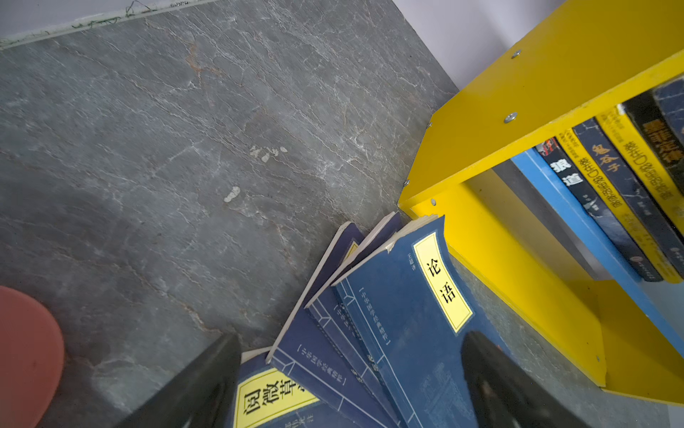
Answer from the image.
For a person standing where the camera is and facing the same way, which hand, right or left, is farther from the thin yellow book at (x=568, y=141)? left
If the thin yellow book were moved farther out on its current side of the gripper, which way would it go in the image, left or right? right
